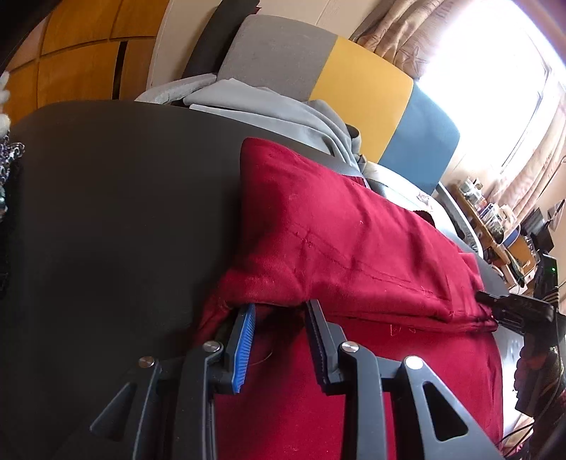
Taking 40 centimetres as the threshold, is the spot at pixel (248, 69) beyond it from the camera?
yes

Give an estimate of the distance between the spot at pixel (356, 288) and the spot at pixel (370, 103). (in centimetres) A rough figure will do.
roughly 86 centimetres

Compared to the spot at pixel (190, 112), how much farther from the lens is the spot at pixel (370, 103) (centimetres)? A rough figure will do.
roughly 36 centimetres

